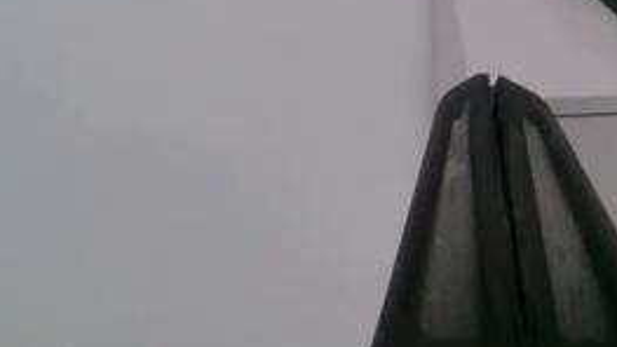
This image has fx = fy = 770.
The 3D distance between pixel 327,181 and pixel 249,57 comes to 0.158 m.
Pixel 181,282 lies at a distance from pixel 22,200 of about 0.187 m.
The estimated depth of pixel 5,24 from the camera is 0.693 m.
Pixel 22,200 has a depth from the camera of 0.815 m.
